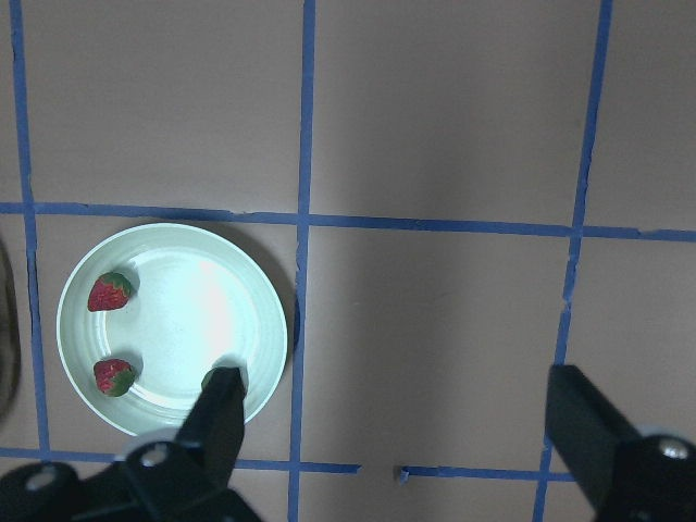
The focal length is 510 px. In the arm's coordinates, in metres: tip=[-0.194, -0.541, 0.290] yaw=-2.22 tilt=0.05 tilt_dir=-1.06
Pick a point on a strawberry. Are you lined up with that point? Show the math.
Strawberry: pixel (113, 376)
Going straight down, the gripper lands at: (370, 251)
Offset right in the image ≈ -0.220 m
Offset up in the image ≈ -0.100 m
Image right, in the arm's axes = (cos(yaw), sin(yaw)) = (cos(-2.22), sin(-2.22)) = (-0.605, -0.797)
Image up, in the arm's axes = (-sin(yaw), cos(yaw)) = (0.797, -0.605)
Move = offset right × image right + offset up × image up = -0.220 × (-0.605, -0.797) + (-0.100) × (0.797, -0.605) = (0.053, 0.236) m
Goal = tip + move = (-0.194, -0.541) + (0.053, 0.236) = (-0.141, -0.305) m
Length of the move = √(0.053² + 0.236²) = 0.242 m
Lined up (within 0.02 m)? 0.242 ≥ 0.02, so no
